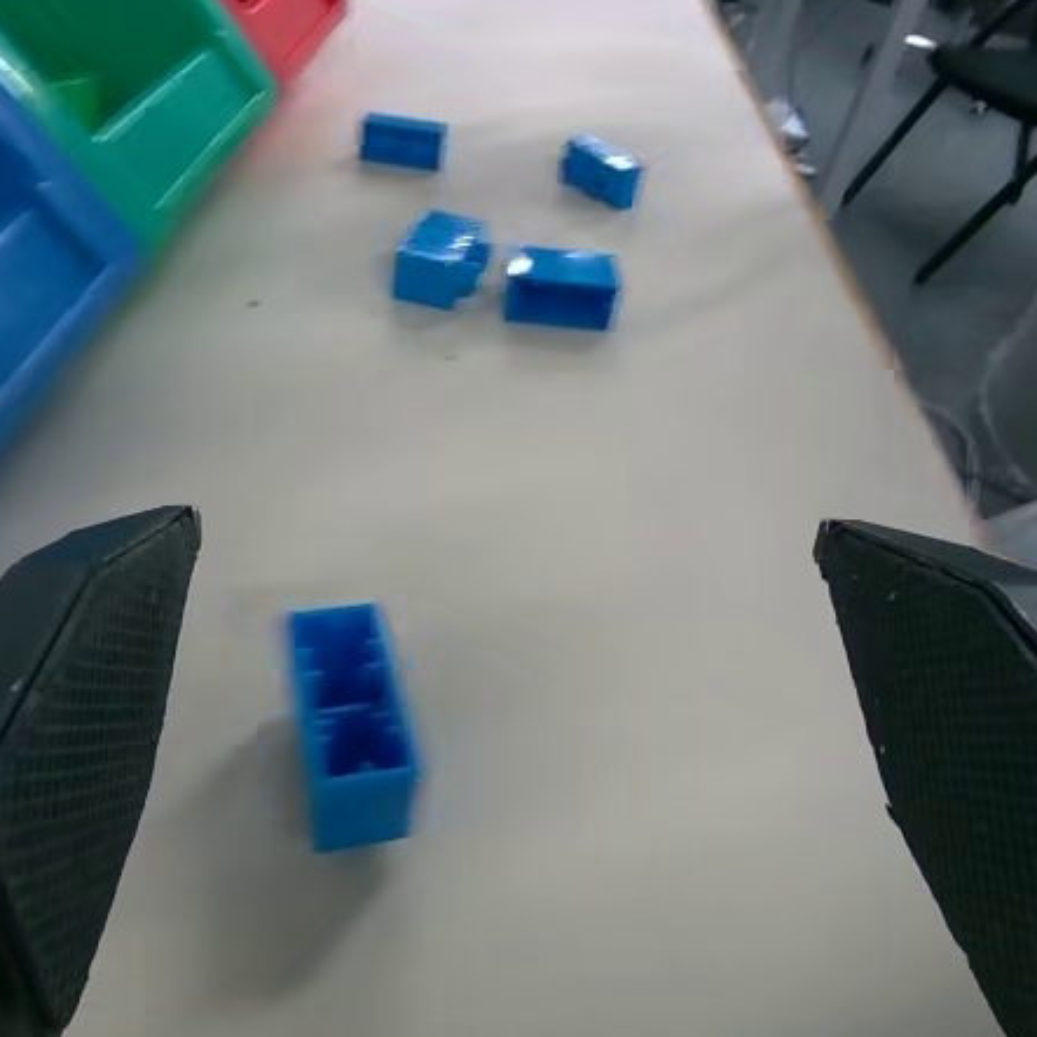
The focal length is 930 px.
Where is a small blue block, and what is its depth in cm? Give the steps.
Pixel: (394, 141)
Edges: (360, 135), (444, 147)
Size in the image = √((444 − 360)² + (147 − 135)²) = 85 px
Physical size ≈ 3.2 cm
Depth = focal length × physical size ÷ size in the image = 930 × 3.2 ÷ 85 = 35.0 cm
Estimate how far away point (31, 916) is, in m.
0.062
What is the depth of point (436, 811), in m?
0.151
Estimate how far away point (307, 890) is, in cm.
13.9
